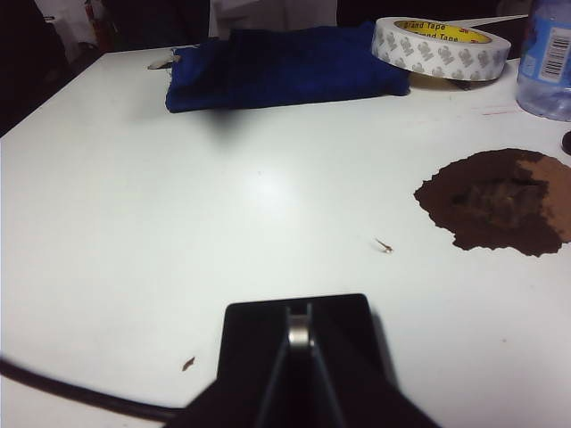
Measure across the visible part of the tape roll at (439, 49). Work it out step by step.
True size ≈ 10.6 cm
Edges: (374, 36), (504, 62)
Size in the image = √((504 - 374)² + (62 - 36)²) = 133 px
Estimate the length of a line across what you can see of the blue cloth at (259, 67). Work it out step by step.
True size ≈ 18.3 cm
Edges: (172, 72), (381, 61)
Size in the image = √((381 - 172)² + (72 - 61)²) = 209 px
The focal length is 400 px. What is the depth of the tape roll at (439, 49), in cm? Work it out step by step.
Distance from the camera = focal length · true size / size in the image = 400 · 10.6 / 133 = 31.9 cm
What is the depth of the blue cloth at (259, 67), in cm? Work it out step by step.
Distance from the camera = focal length · true size / size in the image = 400 · 18.3 / 209 = 35.0 cm
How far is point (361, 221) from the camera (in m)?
0.204
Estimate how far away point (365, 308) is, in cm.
14.9
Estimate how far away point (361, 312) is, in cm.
14.7
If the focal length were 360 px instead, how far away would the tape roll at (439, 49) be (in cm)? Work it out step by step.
Distance from the camera = focal length · true size / size in the image = 360 · 10.6 / 133 = 28.7 cm
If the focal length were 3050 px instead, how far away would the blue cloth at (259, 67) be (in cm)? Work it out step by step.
Distance from the camera = focal length · true size / size in the image = 3050 · 18.3 / 209 = 267.1 cm
